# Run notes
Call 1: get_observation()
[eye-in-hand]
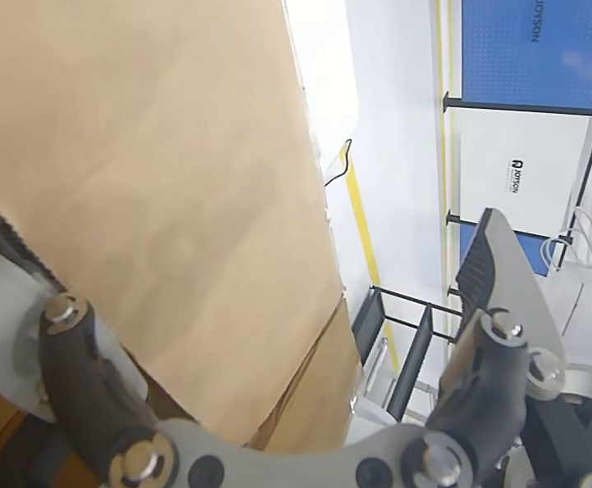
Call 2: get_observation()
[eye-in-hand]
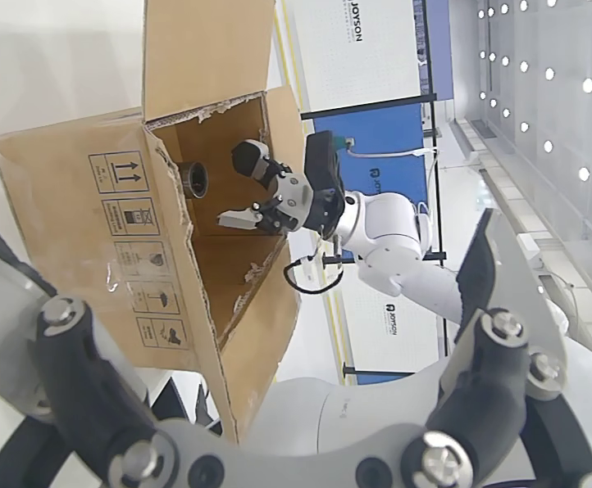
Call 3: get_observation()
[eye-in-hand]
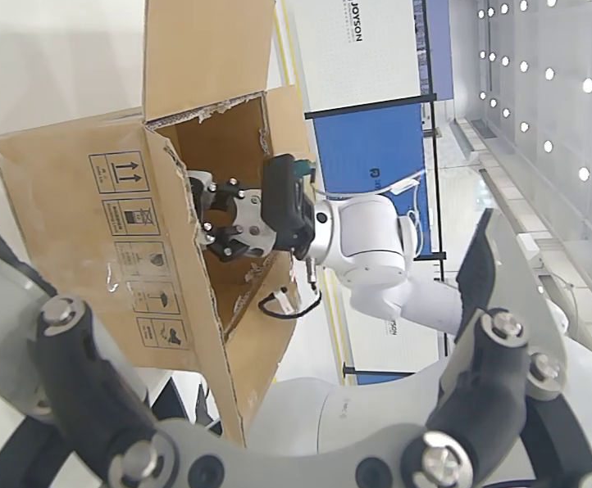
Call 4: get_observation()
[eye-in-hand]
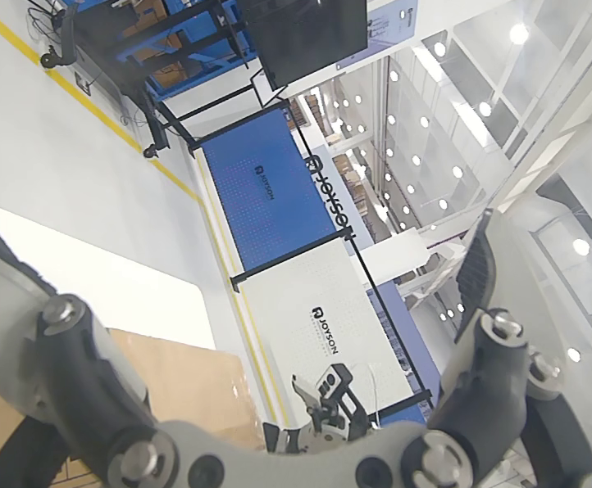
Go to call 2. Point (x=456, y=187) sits 6.4 m from the camera.
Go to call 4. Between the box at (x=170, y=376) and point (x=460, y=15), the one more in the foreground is the box at (x=170, y=376).
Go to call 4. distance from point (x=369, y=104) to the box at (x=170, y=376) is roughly 6.5 m
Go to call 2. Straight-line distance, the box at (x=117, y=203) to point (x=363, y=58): 3.1 m.
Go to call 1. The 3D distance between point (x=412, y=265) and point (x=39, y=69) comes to 3.4 m.
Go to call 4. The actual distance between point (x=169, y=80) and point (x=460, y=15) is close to 2.9 m.
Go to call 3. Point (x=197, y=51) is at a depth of 0.3 m.
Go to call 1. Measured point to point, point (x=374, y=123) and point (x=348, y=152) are 0.4 m apart.
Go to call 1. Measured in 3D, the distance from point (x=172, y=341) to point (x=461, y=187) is 3.9 m.
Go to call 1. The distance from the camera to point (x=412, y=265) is 3.4 m.
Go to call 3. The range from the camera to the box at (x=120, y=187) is 0.3 m.
